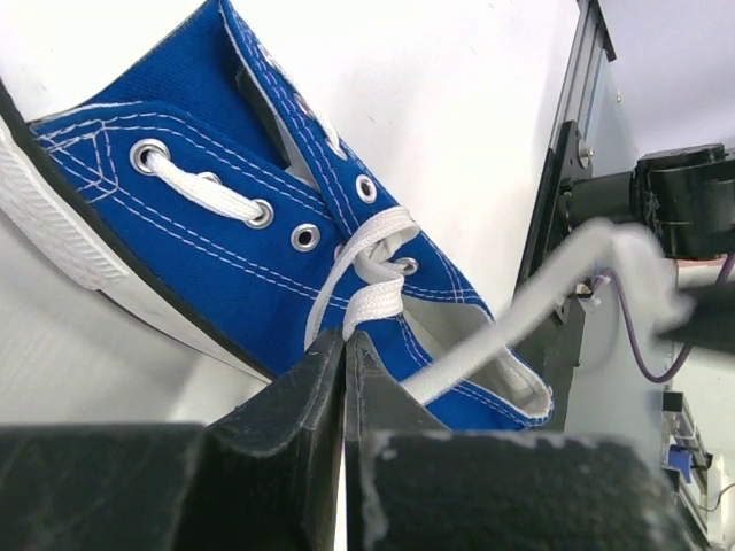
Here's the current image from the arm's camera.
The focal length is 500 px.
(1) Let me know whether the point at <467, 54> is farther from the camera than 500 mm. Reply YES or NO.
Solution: NO
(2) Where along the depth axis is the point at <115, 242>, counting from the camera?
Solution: around 12.9 cm
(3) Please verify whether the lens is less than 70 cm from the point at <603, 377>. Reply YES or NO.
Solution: YES
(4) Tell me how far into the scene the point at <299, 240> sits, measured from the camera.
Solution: around 15.9 cm
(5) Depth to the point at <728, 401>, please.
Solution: around 214.3 cm
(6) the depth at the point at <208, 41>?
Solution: around 13.7 cm
